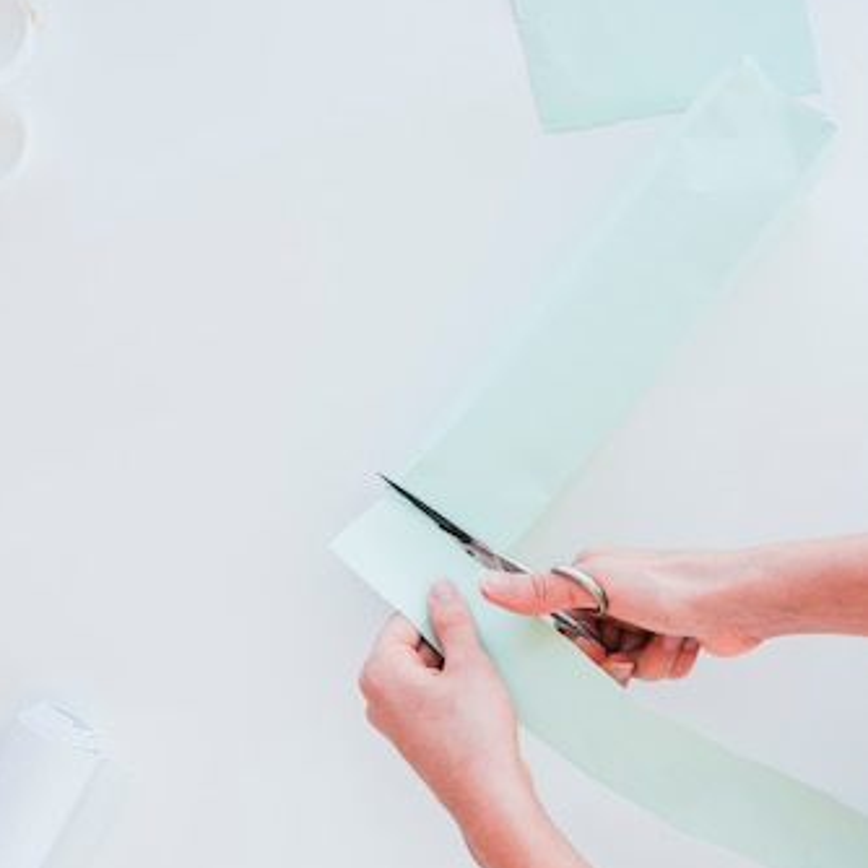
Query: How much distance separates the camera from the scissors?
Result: 1.098 metres
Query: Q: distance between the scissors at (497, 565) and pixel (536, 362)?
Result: 0.105 metres
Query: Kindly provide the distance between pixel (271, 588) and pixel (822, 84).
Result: 0.390 metres
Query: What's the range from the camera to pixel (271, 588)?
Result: 1.157 metres
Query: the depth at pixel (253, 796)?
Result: 1.164 metres
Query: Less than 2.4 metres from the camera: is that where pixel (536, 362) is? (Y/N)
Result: Y
